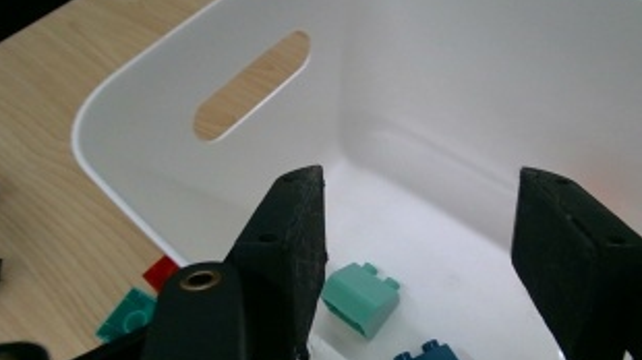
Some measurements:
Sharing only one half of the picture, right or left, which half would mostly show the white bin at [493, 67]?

right

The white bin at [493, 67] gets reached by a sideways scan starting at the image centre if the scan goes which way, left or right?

right

